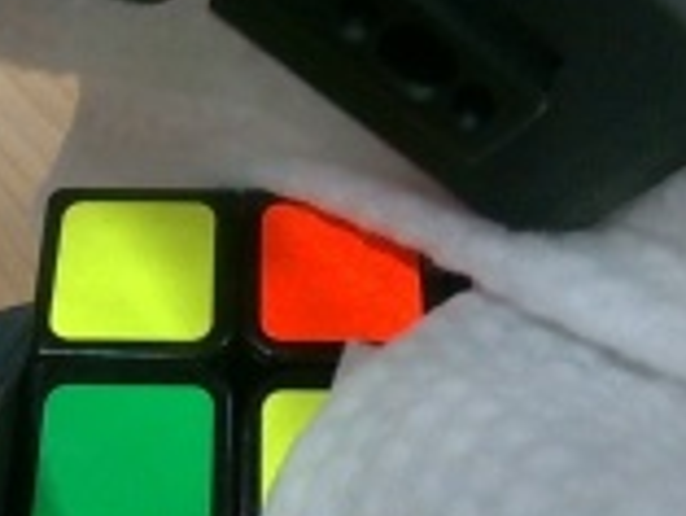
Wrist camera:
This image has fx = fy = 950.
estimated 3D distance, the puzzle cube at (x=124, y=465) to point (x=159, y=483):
0.4 centimetres
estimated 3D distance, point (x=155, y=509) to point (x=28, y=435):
1.4 centimetres
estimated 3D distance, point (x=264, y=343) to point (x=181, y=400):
0.9 centimetres
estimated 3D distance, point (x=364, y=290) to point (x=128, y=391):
2.4 centimetres
